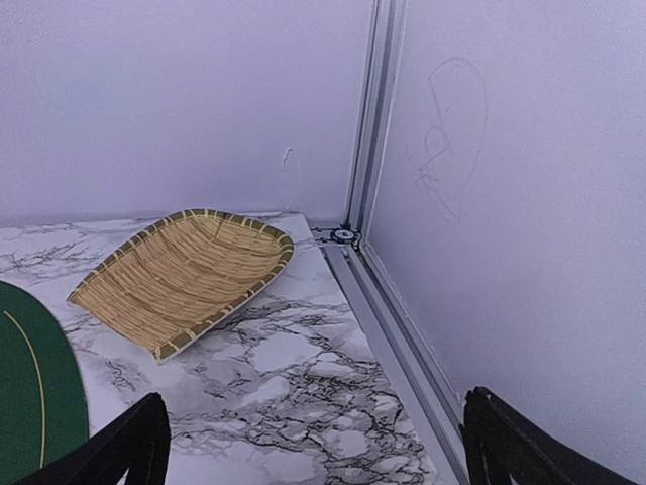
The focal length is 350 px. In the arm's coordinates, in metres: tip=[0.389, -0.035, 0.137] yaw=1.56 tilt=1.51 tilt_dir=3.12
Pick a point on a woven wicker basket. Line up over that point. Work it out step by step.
Woven wicker basket: pixel (174, 280)
Spot straight below the gripper: below the image
Gap right in the image: about -0.129 m
Gap up in the image: about 0.210 m
Image right, in the arm's axes = (cos(yaw), sin(yaw)) = (cos(1.56), sin(1.56)) = (0.011, 1.000)
Image up, in the arm's axes = (-sin(yaw), cos(yaw)) = (-1.000, 0.011)
Move = gap right * image right + gap up * image up = -0.129 * (0.011, 1.000) + 0.210 * (-1.000, 0.011) = (-0.211, -0.127) m
Goal = tip + move = (0.389, -0.035) + (-0.211, -0.127) = (0.178, -0.162) m
Distance to move = sqrt((-0.211)^2 + (-0.127)^2) = 0.246 m
Already lined up (within 0.02 m)? 0.246 >= 0.02, so no
